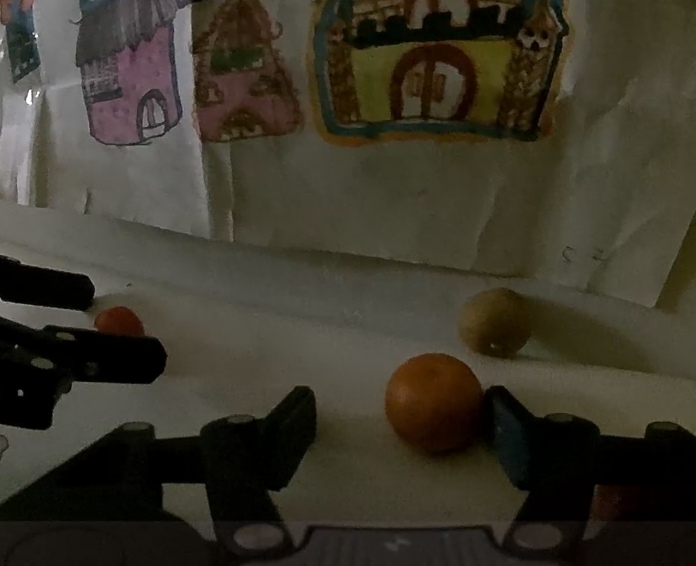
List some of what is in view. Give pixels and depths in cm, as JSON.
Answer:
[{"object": "beige round fruit", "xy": [494, 322], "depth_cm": 17.1}, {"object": "orange", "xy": [434, 404], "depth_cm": 14.0}]

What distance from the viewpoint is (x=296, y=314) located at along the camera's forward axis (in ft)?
0.686

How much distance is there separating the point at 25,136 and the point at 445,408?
270 mm

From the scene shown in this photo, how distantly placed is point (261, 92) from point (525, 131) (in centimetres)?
9.3

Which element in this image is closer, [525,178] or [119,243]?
[525,178]

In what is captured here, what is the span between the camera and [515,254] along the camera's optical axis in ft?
0.543

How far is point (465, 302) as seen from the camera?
0.185 metres

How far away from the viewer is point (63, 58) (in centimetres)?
19.1

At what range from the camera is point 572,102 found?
0.414ft

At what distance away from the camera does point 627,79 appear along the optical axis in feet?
0.379

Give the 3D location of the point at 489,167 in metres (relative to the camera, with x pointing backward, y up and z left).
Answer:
(-0.149, 0.039, -0.047)

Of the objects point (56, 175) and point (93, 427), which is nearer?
point (93, 427)

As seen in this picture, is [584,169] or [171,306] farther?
[171,306]

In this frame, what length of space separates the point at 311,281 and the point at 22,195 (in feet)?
0.629

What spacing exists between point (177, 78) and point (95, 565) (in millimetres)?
174

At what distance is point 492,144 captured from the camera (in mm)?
143

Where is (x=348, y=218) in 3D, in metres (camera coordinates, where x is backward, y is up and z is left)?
(-0.178, 0.024, 0.000)

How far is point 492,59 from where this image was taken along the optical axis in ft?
0.420
